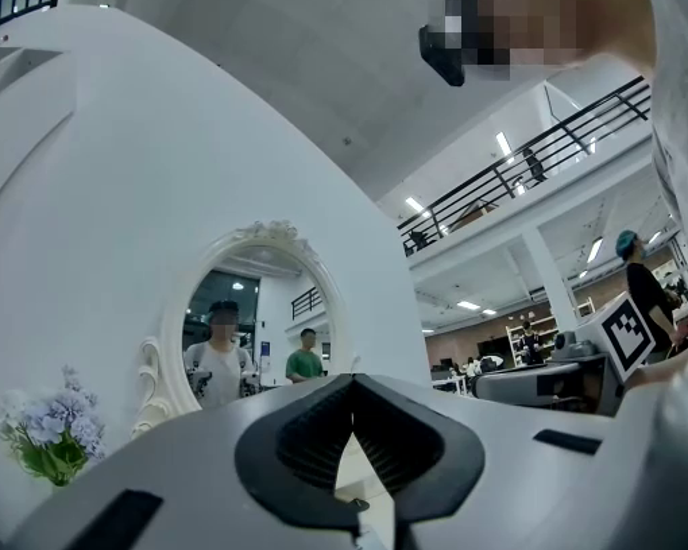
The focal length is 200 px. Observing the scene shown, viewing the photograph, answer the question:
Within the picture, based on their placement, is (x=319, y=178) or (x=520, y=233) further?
(x=520, y=233)

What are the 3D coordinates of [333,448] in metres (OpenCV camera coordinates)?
(-0.005, 0.083, 0.081)

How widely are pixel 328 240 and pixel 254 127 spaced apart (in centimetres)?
70.8

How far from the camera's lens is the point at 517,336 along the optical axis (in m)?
5.028

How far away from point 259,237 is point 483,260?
3.367 metres

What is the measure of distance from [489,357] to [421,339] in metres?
5.603

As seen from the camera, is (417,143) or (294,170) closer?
(294,170)

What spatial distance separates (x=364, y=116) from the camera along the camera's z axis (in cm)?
332.4

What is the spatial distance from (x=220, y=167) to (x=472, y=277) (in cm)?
403.9

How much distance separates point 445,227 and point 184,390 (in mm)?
3539

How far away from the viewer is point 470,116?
3026 mm

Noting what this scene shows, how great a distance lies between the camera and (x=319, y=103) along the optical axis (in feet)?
10.266

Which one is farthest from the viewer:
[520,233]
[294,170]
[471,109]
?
[471,109]

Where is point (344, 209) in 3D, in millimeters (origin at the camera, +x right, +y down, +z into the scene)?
(3, -347, 1046)

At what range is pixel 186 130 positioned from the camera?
0.581 meters

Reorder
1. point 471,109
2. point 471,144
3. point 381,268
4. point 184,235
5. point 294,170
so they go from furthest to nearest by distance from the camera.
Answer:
point 471,144
point 471,109
point 381,268
point 294,170
point 184,235

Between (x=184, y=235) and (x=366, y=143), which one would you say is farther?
(x=366, y=143)

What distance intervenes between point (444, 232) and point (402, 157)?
1983mm

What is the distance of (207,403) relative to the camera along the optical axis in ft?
1.230

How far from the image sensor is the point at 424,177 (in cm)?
419.2

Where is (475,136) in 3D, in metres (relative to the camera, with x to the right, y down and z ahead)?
(2.774, -2.939, 3.334)

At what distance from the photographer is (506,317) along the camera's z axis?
539.4cm

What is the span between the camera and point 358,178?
442.5 centimetres
